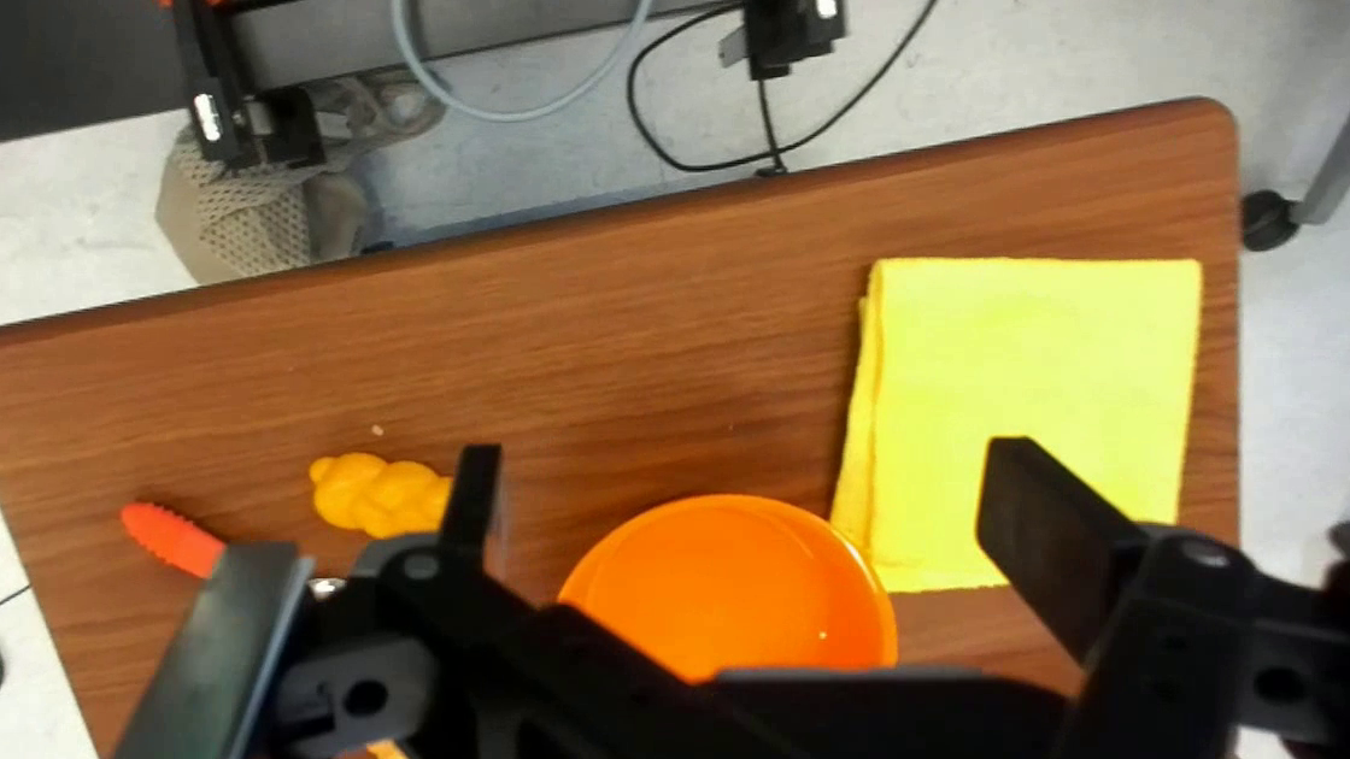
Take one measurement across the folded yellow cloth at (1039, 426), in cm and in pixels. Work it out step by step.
Physical span ≈ 15.4 cm
Edges: (846, 425), (1189, 427)
Span in the image = √((1189 - 846)² + (427 - 425)²) = 343 px
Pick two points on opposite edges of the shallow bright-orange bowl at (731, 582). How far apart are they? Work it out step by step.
Physical span ≈ 14.2 cm
Edges: (556, 598), (875, 575)
Span in the image = √((875 - 556)² + (598 - 575)²) = 320 px
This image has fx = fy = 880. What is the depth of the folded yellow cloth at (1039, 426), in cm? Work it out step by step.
Depth = focal length · physical span / span in the image = 880 · 15.4 / 343 = 39.5 cm
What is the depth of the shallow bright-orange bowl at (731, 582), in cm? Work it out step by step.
Depth = focal length · physical span / span in the image = 880 · 14.2 / 320 = 39.0 cm
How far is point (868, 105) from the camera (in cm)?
113.3
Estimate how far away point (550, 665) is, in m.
0.088
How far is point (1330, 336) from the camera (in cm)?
118.2
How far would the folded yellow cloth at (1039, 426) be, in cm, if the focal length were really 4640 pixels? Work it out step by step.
Depth = focal length · physical span / span in the image = 4640 · 15.4 / 343 = 208.3 cm
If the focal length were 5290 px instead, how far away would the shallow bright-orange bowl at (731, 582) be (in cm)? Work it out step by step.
Depth = focal length · physical span / span in the image = 5290 · 14.2 / 320 = 234.7 cm
